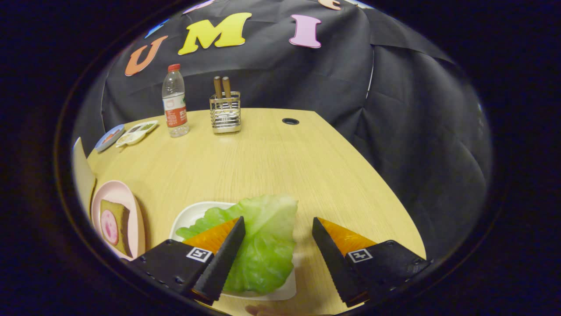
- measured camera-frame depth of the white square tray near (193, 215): 6 in
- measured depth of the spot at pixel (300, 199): 8 in
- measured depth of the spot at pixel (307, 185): 9 in
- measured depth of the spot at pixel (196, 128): 14 in
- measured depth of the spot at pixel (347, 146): 15 in
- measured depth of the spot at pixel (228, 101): 11 in
